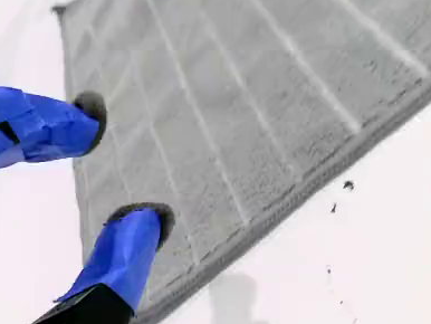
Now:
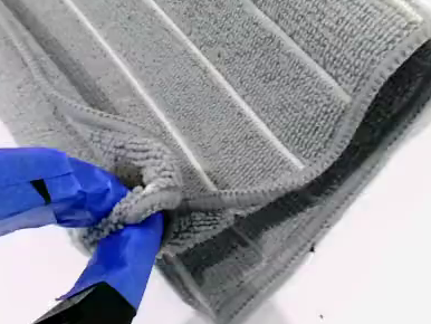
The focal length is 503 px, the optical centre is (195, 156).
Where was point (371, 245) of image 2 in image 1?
[387, 185]
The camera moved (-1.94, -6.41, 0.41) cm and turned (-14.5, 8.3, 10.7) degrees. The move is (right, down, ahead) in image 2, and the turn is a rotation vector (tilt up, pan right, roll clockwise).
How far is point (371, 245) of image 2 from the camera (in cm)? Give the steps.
Same point in image 1: (387, 185)
Lens distortion: small
With the camera's turn undone = (387, 185) rotated by (14.5, -8.3, -10.7) degrees = (301, 29)
Parallax in y = 29 - 245 = -216 px
Pixels from centre = 29 - 156 = -127 px
Depth = (focal length * move down - pixels from centre * move ahead) / parallax = (503 * (-6.41) - (-127) * 0.41) / (-216) = (-3224.23 - (-52.07)) / (-216) = -3172.16 / (-216) = 14.7 cm
